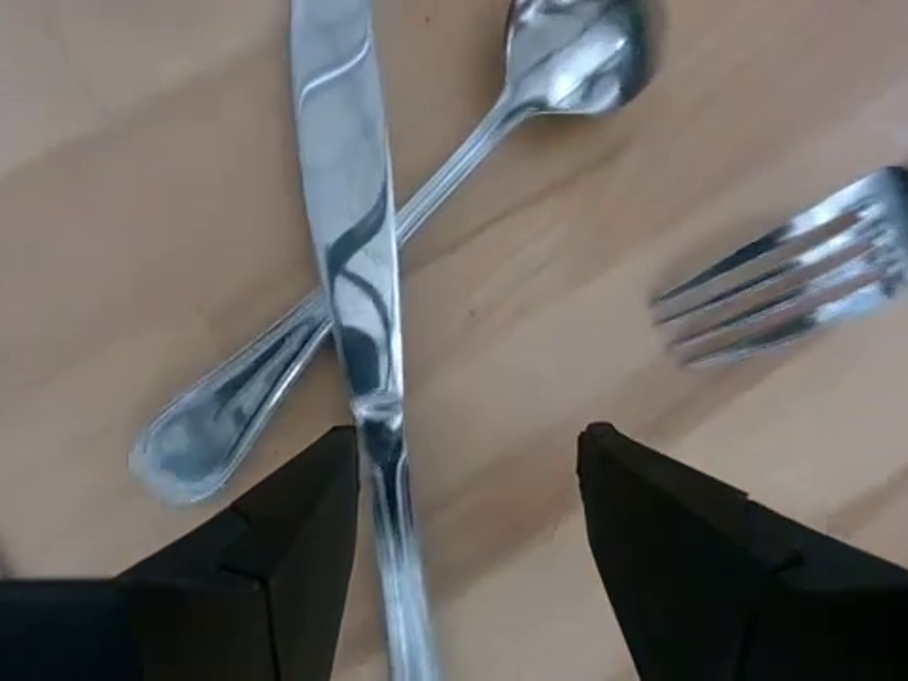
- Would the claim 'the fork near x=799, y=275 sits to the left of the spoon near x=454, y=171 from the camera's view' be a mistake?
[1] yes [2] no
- 1
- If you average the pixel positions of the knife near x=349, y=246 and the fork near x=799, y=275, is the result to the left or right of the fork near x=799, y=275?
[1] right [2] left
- 2
